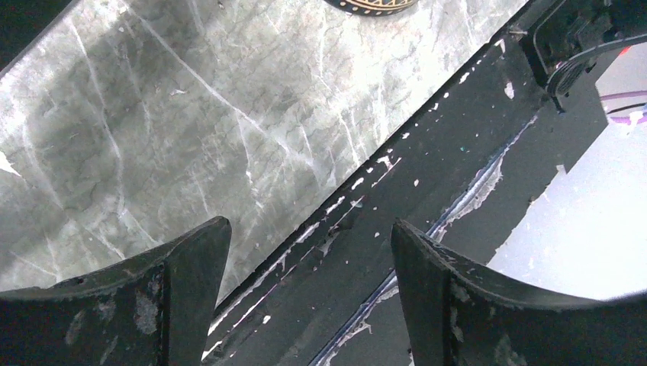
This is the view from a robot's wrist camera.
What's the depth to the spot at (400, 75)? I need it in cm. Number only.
19.6

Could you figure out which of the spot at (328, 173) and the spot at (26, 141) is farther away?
spot at (328, 173)

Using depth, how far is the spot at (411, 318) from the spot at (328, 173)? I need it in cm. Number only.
9.1

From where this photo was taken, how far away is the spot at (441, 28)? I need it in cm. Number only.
20.5

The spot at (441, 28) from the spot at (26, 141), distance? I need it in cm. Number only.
22.3

